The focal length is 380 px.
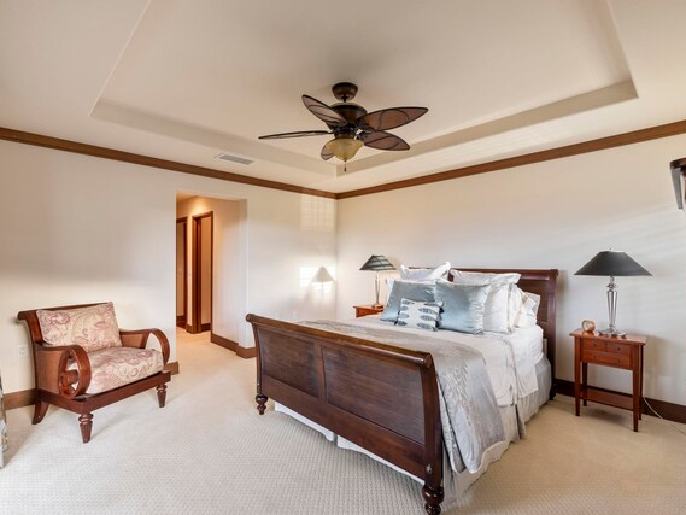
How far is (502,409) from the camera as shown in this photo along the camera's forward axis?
270 cm

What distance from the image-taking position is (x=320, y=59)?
249 cm

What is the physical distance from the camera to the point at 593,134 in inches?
140

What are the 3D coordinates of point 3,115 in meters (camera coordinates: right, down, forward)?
(-2.79, -1.17, 2.97)

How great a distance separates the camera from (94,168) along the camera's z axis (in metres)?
3.80

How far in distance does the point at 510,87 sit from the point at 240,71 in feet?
6.69

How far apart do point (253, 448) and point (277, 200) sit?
3564 millimetres

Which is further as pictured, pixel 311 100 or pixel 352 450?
pixel 352 450

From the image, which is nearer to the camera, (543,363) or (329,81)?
(329,81)

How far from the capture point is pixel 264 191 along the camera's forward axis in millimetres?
5333

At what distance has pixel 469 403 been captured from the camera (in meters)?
2.26

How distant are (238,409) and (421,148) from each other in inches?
129

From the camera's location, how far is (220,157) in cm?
420

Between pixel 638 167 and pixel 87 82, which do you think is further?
pixel 638 167

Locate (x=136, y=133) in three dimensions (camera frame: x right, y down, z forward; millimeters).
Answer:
(-1919, -1155, 3422)

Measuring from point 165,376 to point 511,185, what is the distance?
4.09m

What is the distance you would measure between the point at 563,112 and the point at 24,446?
16.1 feet

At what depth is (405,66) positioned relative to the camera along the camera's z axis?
8.57ft

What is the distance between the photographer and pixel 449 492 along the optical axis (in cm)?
213

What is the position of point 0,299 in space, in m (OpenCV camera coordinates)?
(-3.08, 0.38, 3.26)

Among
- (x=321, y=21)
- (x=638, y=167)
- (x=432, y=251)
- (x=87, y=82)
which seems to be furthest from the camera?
(x=432, y=251)

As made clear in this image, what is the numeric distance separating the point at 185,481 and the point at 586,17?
3572mm

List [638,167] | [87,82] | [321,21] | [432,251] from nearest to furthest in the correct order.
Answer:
[321,21]
[87,82]
[638,167]
[432,251]
